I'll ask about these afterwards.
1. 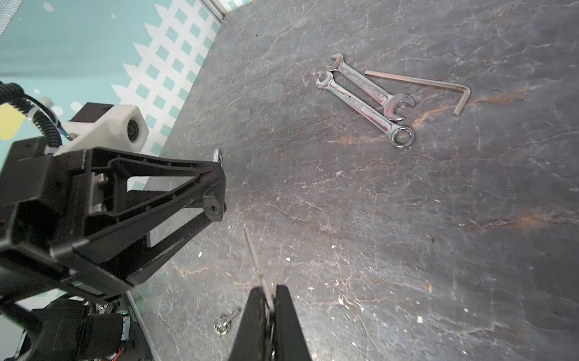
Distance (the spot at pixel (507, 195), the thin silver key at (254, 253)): 24.7 centimeters
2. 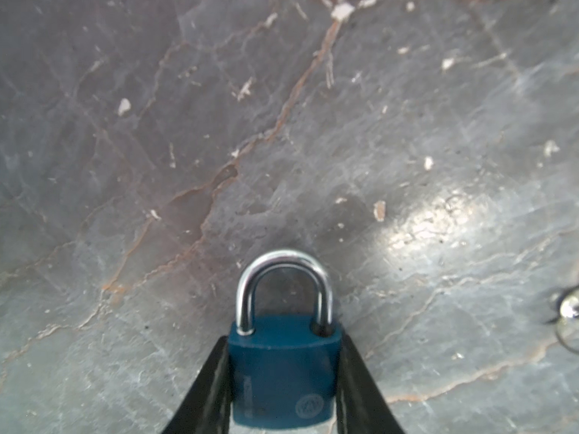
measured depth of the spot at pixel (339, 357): 8.5 centimeters
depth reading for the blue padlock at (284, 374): 8.5 centimeters
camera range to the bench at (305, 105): 7.6 centimeters
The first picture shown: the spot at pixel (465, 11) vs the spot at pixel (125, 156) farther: the spot at pixel (465, 11)
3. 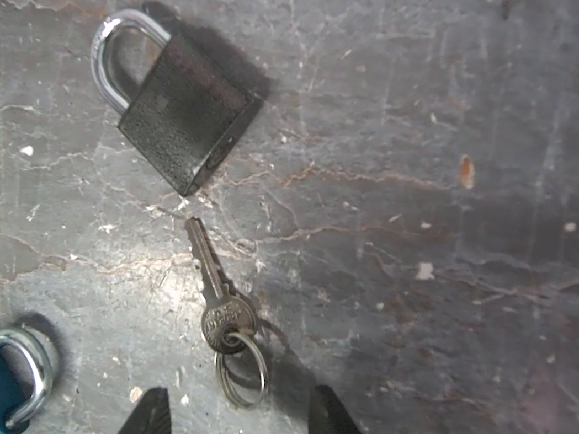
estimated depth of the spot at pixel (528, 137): 9.3 centimeters
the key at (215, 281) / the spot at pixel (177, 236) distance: 1.8 centimeters
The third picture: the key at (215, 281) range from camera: 11.3 centimeters
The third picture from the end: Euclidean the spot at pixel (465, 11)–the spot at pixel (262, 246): 33.9 centimeters
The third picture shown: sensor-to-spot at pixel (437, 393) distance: 10.6 centimeters
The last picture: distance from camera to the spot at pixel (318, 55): 9.8 centimeters
